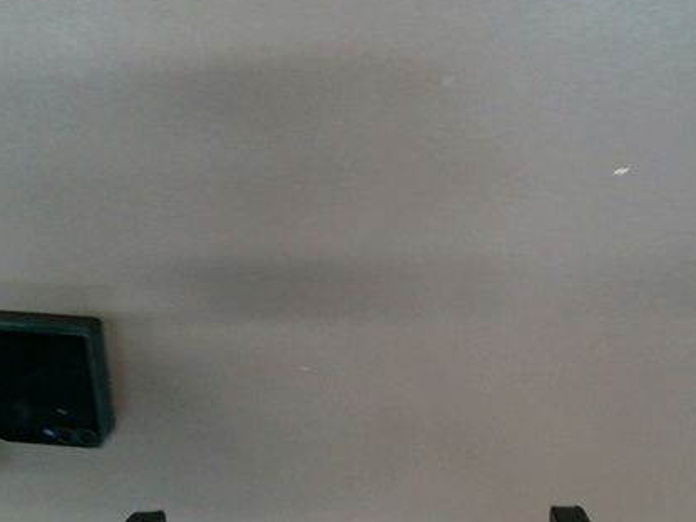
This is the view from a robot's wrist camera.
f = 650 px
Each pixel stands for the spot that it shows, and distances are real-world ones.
Q: So how far is the point at column 656, row 154 from the point at column 367, row 62?
A: 6.0 inches
Q: What is the direct line distance between the point at column 102, row 211 and the point at column 377, row 124?
A: 6.3 inches
Q: does the camera sit more than 7 inches from the point at column 367, row 62
(Y/N)
A: Y
Q: Is it the point at column 552, row 29 or the point at column 102, row 211 that's closer to the camera?
A: the point at column 552, row 29
Q: Need depth of the point at column 377, row 124 from the camera.
A: 13.0 inches
Q: Depth of the point at column 656, row 154 from the viewer?
A: 12.4 inches
